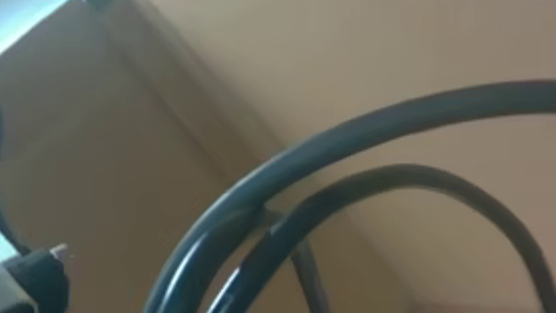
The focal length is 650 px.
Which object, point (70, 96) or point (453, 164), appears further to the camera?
point (70, 96)

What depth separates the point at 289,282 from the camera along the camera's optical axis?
1035 mm

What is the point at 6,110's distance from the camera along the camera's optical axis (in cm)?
95.4

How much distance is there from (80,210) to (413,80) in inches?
20.70

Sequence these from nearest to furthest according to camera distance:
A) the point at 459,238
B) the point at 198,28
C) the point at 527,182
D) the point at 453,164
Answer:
the point at 527,182, the point at 453,164, the point at 459,238, the point at 198,28

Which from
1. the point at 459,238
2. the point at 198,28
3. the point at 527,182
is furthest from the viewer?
the point at 198,28

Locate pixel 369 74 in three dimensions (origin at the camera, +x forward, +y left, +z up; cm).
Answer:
(76.7, -10.0, 9.4)

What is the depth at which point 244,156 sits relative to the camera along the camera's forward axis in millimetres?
1049

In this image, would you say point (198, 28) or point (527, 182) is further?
point (198, 28)

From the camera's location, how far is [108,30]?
102.2 centimetres

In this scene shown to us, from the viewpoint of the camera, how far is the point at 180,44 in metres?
1.047

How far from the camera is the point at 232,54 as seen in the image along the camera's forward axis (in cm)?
96.4

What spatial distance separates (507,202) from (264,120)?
39.8 cm

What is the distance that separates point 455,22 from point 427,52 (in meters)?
0.056

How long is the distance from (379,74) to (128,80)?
0.441m

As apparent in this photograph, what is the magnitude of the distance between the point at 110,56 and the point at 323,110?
0.365 metres

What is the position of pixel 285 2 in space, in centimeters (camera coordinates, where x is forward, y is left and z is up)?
(78.3, -0.7, 18.4)

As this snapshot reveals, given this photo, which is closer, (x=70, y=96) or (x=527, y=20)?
(x=527, y=20)

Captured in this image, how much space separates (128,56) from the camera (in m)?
1.024

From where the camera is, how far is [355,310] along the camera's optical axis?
3.472ft

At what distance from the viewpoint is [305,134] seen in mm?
968

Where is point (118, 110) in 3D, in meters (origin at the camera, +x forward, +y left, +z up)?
(1.005, 0.255, 0.073)

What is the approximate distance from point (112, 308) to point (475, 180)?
530 millimetres
